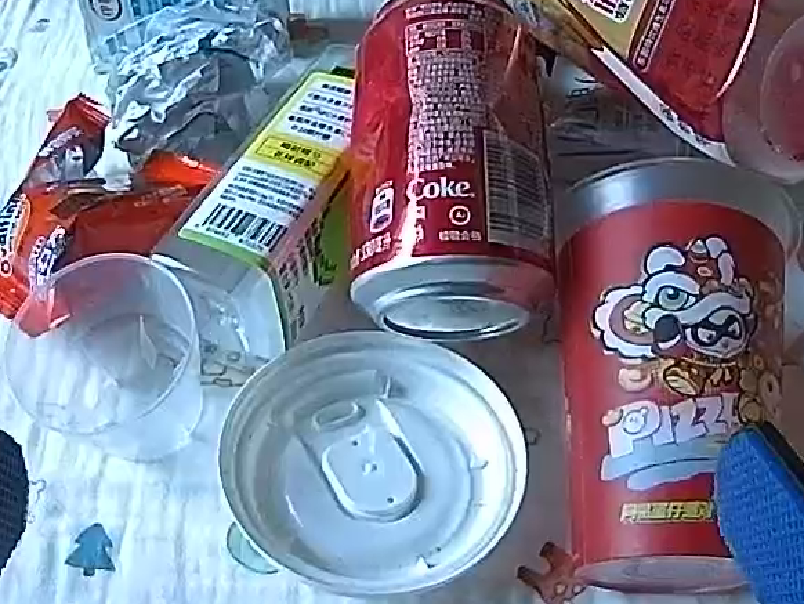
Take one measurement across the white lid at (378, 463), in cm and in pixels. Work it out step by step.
Real size ~ 9.5 cm
Edges: (220, 463), (525, 463)
Size in the image = 525 - 220 = 305 px
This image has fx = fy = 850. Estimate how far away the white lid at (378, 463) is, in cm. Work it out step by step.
Distance = focal length * real size / size in the image = 850 * 9.5 / 305 = 26.5 cm
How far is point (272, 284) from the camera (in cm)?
26.9
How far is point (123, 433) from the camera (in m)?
0.280
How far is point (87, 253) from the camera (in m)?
0.287
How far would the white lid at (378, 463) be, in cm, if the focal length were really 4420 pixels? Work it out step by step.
Distance = focal length * real size / size in the image = 4420 * 9.5 / 305 = 137.7 cm
